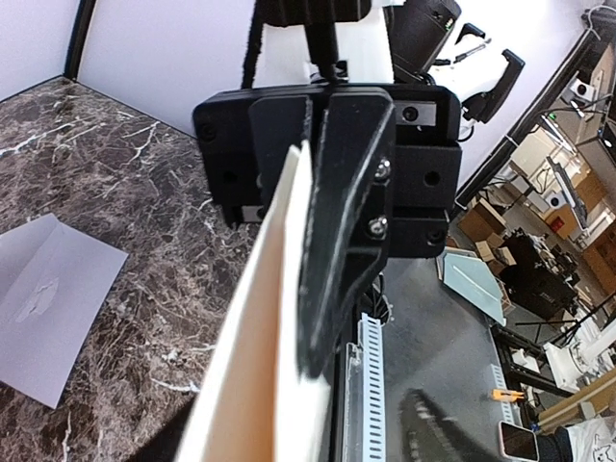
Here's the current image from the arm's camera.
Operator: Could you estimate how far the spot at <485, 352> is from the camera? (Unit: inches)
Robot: Its depth is about 25.0 in.
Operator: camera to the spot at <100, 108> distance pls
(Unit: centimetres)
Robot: I'd estimate 56.9 cm.
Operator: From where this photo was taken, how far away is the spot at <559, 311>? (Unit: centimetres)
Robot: Around 299.3 cm.
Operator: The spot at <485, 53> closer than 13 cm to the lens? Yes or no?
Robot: No
